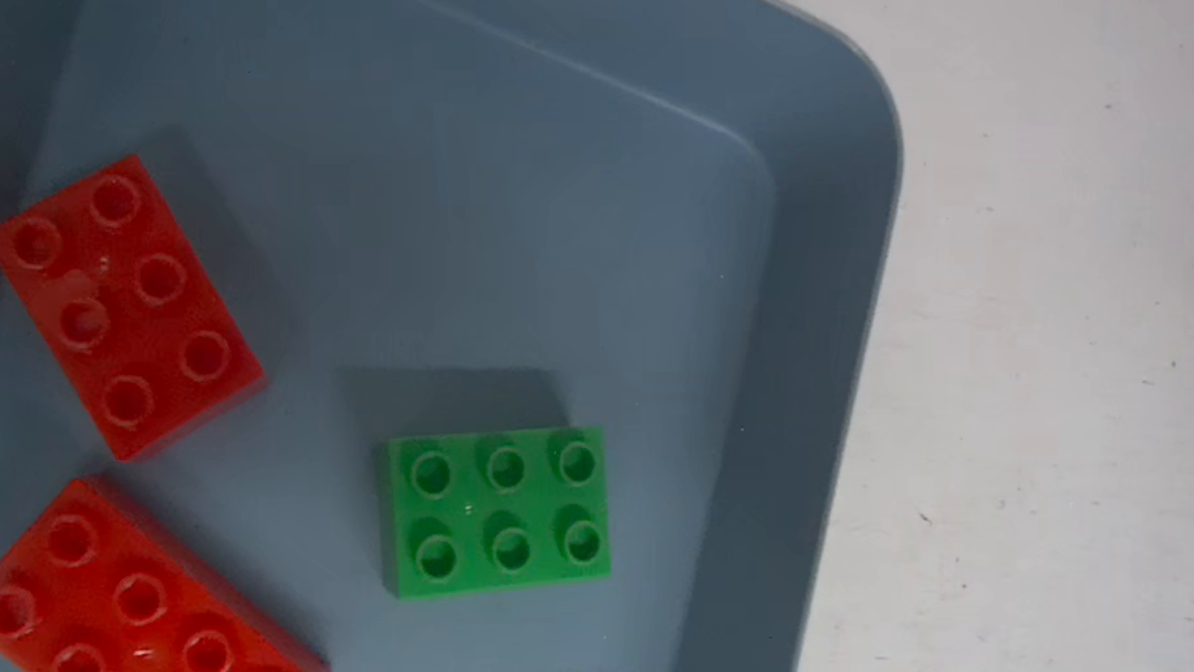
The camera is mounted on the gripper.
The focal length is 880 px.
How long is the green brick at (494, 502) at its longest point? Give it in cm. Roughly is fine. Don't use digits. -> five centimetres
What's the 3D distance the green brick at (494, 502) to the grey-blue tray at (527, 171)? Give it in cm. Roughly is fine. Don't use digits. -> eight centimetres
